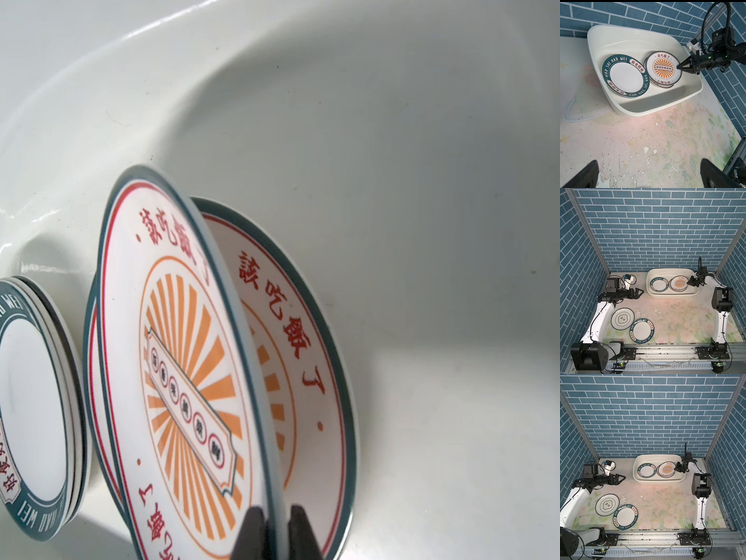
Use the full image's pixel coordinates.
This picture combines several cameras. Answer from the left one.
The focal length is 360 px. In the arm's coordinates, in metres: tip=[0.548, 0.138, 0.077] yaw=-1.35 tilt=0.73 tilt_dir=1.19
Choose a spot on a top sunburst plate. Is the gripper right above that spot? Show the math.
Top sunburst plate: at (181, 385)
Spot straight below the gripper: (350, 446)
Error right in the picture ≈ -0.064 m
Error up in the picture ≈ 0.017 m
Picture right, in the arm's axes = (cos(yaw), sin(yaw)) = (cos(-1.35), sin(-1.35)) = (0.219, -0.976)
Picture up, in the arm's axes = (-sin(yaw), cos(yaw)) = (0.976, 0.219)
Move = error right × picture right + error up × picture up = -0.064 × (0.219, -0.976) + 0.017 × (0.976, 0.219) = (0.003, 0.066) m
Target = tip + move = (0.548, 0.138) + (0.003, 0.066) = (0.551, 0.204) m
Length of the move = √(0.003² + 0.066²) = 0.066 m
Lined up (within 0.02 m)? 0.066 ≥ 0.02, so no
